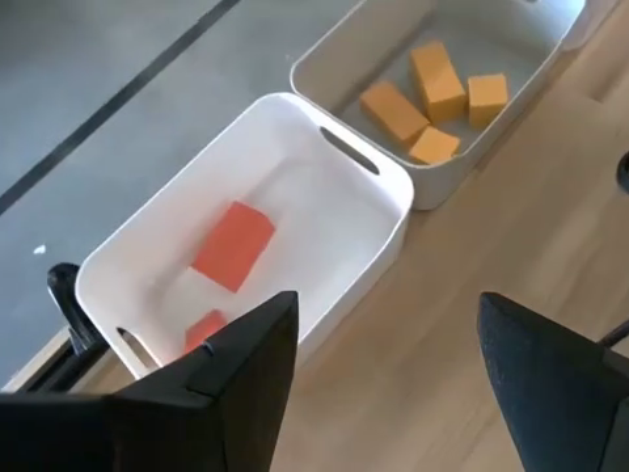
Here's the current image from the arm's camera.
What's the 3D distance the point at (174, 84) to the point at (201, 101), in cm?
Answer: 15 centimeters
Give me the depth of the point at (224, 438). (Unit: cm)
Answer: 6 centimeters
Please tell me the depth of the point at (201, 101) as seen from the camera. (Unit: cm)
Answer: 158 centimeters
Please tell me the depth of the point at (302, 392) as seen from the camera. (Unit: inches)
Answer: 12 inches
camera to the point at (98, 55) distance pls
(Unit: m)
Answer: 1.81 meters
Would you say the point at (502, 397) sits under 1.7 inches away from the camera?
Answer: no
